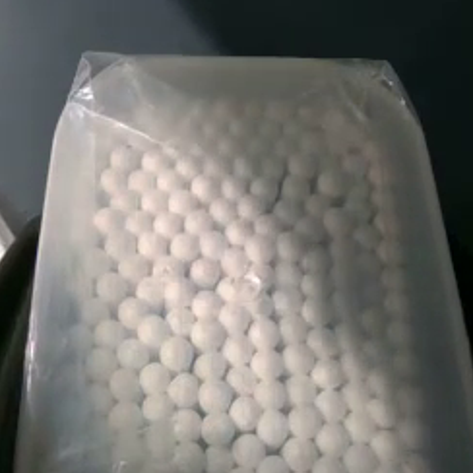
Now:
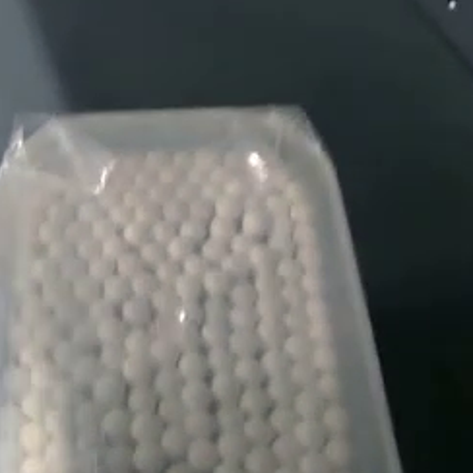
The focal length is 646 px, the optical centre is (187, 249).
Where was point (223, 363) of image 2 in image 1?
moved
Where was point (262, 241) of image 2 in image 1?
moved
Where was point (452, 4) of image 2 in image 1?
out of view
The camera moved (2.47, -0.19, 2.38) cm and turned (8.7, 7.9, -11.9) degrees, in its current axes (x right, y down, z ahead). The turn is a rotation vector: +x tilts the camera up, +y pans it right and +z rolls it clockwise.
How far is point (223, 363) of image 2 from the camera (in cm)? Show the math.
Same point in image 1: it moved, so can't triangulate
Depth by eye ≈ 9.5 cm
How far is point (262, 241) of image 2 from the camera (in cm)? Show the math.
Same point in image 1: it moved, so can't triangulate
Depth by eye ≈ 10.5 cm
